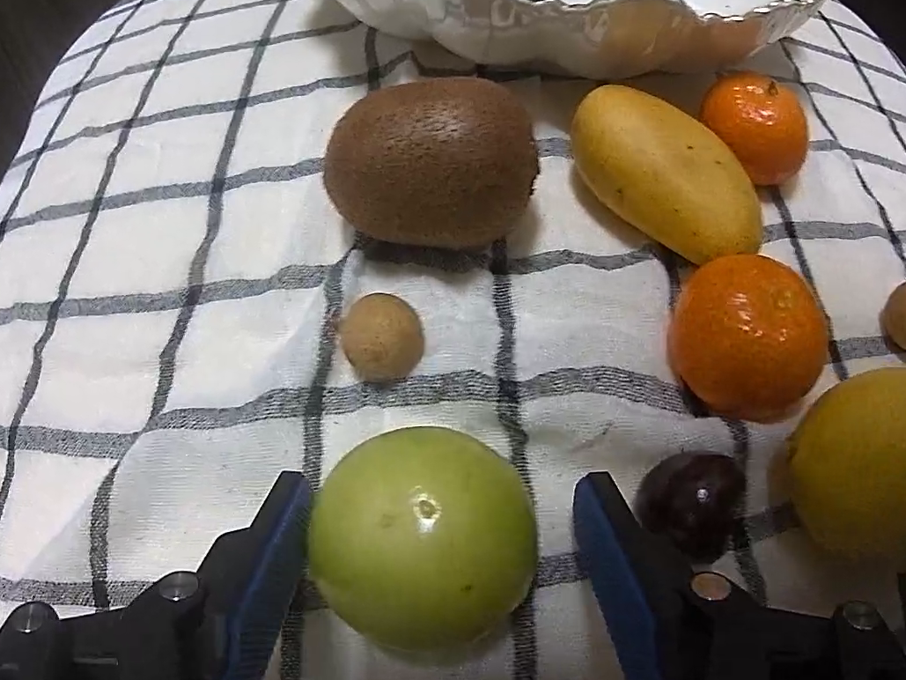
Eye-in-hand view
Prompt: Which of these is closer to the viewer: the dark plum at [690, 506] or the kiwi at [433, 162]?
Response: dark plum

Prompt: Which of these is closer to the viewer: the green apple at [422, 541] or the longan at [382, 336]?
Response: green apple

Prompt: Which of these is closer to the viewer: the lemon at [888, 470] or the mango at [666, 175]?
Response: lemon

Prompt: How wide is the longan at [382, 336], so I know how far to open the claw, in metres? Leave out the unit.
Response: 0.024

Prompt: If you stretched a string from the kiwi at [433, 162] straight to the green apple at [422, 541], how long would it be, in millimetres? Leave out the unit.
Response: 95

